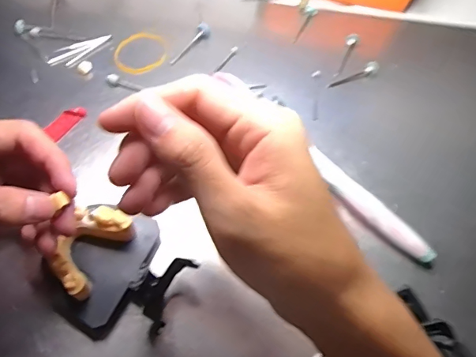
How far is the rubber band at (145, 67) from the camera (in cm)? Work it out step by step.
Edges: (113, 53), (166, 53)
True span ≈ 4.4 cm
Span in pixels = 166 - 113 = 53 px
Focal length ≈ 470 px
Distance from the camera = focal length × true span / span in pixels = 470 × 4.4 / 53 = 39.0 cm
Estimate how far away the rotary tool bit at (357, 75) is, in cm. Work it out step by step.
Edges: (329, 88), (377, 62)
True span ≈ 4.2 cm
Span in pixels = √((377 - 329)² + (88 - 62)²) = 55 px
Distance from the camera = focal length × true span / span in pixels = 470 × 4.2 / 55 = 35.9 cm
